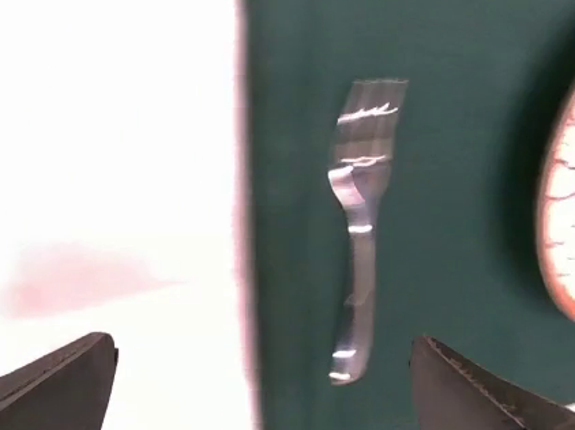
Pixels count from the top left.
### Determine how far the end effector tips are from the fork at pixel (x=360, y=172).
[A] 6 cm
[B] 57 cm
[C] 13 cm
[D] 28 cm
[C]

